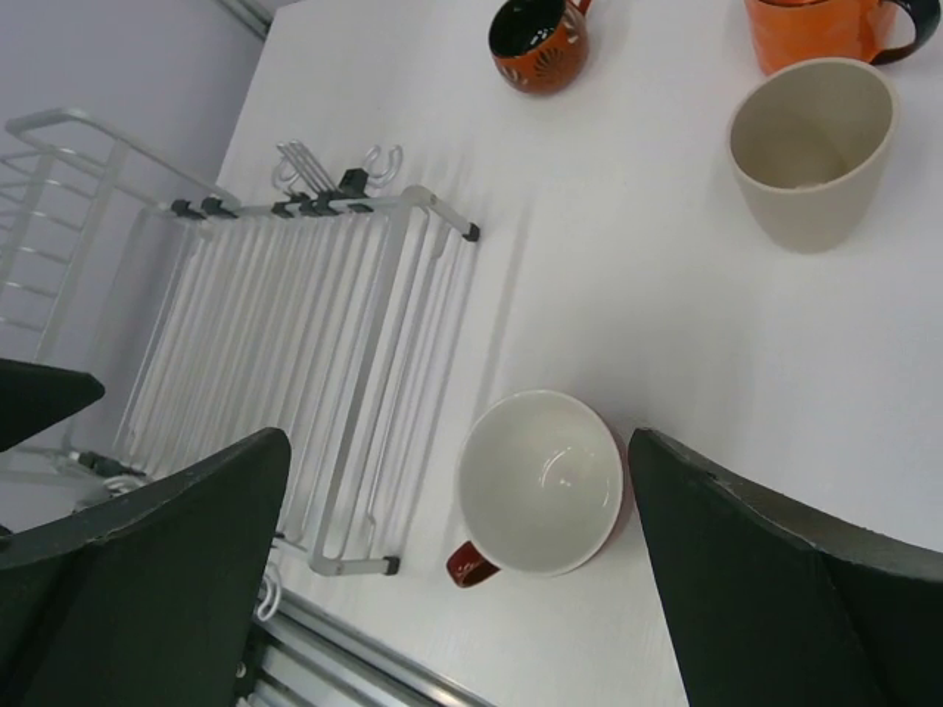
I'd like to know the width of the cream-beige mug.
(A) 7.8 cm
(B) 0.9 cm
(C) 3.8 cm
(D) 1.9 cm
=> (A) 7.8 cm
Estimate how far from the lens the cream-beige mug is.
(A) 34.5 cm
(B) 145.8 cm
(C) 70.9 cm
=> (A) 34.5 cm
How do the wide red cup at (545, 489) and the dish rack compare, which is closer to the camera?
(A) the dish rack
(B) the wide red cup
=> (B) the wide red cup
